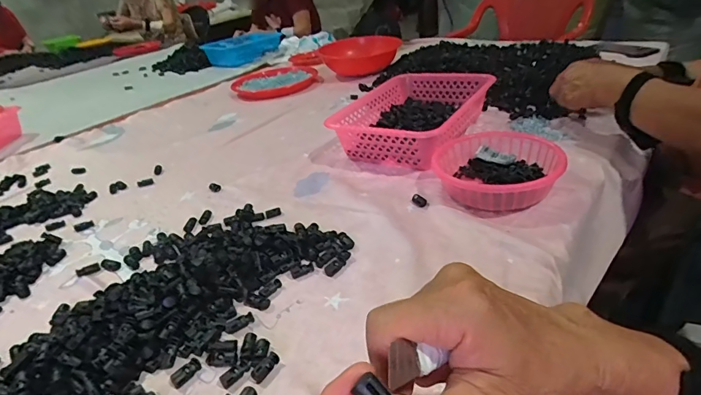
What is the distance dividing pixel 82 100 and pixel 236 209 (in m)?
1.117

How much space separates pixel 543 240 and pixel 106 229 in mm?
613

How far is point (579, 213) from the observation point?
0.517m

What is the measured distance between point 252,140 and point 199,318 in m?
0.499

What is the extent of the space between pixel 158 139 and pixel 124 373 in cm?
64.2

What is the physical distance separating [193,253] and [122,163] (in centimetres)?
43.7

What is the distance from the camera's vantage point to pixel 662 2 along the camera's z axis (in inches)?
61.98

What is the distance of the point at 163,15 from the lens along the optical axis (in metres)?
2.085

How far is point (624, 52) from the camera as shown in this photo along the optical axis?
0.984 metres

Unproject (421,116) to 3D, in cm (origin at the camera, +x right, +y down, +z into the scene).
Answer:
(12.7, -14.4, 75.0)

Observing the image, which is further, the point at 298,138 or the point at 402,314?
the point at 298,138

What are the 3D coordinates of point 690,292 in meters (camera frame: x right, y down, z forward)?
(0.451, 0.126, 0.556)

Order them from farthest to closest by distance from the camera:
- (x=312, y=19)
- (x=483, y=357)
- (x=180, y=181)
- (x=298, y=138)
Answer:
(x=312, y=19), (x=298, y=138), (x=180, y=181), (x=483, y=357)

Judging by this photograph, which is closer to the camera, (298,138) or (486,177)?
(486,177)

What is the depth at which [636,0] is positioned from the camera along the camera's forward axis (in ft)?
5.160

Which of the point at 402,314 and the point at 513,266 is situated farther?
the point at 513,266

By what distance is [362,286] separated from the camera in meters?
0.459

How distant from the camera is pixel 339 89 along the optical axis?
1069mm

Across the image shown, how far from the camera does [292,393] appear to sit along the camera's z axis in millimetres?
357

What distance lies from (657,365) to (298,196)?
493 millimetres

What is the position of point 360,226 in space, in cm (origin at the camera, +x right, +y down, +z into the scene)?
(1.3, 3.8, 54.4)

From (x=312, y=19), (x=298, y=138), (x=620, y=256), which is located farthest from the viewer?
(x=312, y=19)

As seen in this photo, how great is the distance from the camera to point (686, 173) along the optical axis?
56.1 cm
